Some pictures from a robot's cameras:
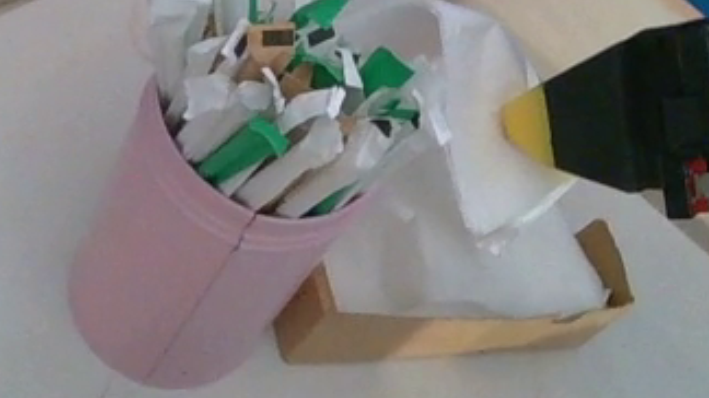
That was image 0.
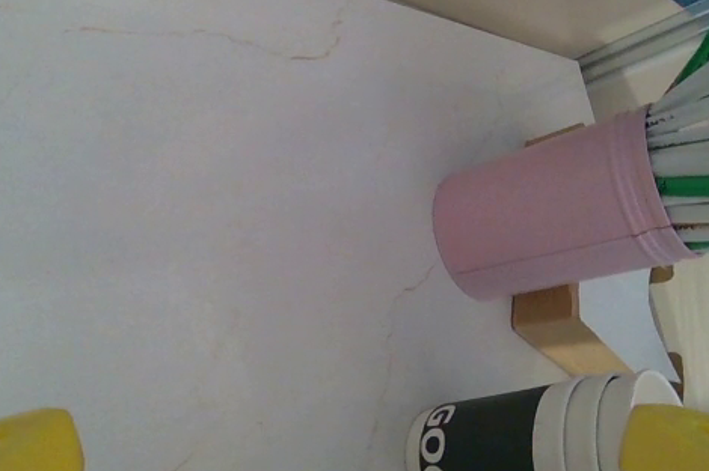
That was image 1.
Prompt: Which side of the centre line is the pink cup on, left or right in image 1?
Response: right

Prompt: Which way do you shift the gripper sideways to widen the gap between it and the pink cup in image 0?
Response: right

